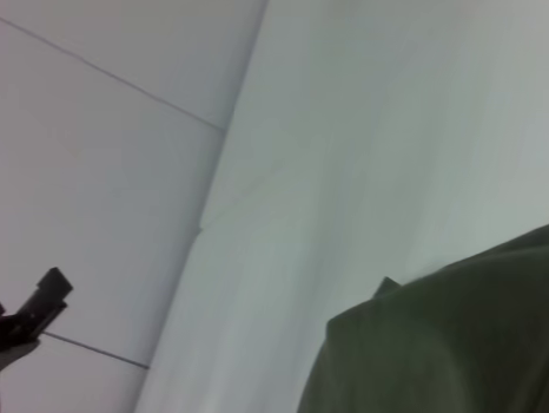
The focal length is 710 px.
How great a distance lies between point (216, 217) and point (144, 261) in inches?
4.91

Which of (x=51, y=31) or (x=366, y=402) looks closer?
(x=366, y=402)

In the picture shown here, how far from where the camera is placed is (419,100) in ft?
1.829

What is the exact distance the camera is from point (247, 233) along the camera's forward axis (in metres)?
0.819

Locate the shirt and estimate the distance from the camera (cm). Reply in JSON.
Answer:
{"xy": [487, 378], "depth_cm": 32.7}

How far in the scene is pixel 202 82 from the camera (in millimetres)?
1137

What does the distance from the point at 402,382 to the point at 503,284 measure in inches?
3.33

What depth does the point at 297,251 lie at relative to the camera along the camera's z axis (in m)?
0.657

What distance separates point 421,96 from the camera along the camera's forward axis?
559 mm

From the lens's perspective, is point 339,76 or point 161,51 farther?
point 161,51

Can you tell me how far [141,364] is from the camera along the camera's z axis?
0.976m

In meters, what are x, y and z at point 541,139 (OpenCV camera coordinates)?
(0.149, -0.037, 0.394)

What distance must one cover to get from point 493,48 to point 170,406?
536 mm

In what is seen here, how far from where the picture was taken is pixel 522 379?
0.307 meters

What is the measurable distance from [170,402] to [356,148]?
1.258 ft

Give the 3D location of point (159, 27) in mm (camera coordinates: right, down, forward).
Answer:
(-175, -274, 1123)

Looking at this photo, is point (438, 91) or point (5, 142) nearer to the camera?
point (438, 91)

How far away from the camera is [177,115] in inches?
43.30
